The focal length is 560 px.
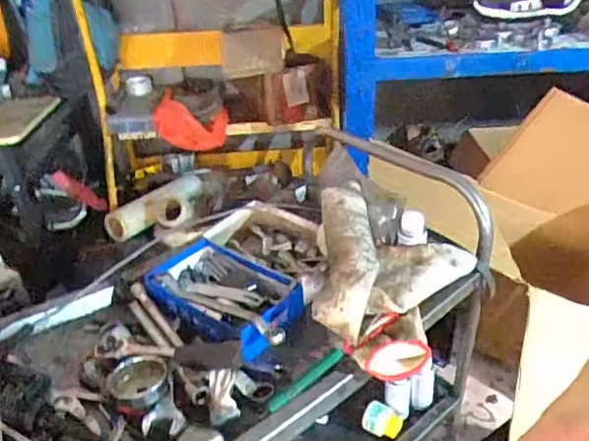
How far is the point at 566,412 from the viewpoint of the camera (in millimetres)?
285

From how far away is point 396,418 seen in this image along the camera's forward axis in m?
1.044

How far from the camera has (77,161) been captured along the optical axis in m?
1.949

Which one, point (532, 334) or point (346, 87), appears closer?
point (532, 334)

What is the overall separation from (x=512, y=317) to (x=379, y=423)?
420 millimetres

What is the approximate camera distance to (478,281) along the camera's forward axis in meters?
0.902

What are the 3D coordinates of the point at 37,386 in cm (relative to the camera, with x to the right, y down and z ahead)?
(-33.6, 21.7, 73.4)

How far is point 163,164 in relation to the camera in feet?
6.742

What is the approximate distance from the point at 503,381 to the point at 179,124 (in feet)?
3.667

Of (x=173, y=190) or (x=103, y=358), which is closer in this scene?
(x=103, y=358)

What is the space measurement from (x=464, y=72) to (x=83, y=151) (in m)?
1.271

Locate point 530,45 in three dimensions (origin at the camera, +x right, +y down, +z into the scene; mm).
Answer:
(744, -552, 1767)

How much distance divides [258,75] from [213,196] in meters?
0.594

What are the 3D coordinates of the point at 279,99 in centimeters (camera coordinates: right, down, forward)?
(-4.8, -37.6, 174.4)

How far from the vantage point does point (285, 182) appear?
2.195 metres

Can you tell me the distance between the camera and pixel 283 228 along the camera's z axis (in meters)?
1.011

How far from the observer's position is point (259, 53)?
65.42 inches

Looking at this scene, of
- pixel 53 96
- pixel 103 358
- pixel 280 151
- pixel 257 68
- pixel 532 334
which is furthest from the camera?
pixel 280 151

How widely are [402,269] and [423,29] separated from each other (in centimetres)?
109.2

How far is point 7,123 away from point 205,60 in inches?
26.33

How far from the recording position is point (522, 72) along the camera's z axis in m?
1.611

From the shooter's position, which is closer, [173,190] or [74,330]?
[74,330]

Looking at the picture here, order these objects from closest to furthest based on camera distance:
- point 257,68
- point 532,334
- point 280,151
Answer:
point 532,334, point 257,68, point 280,151
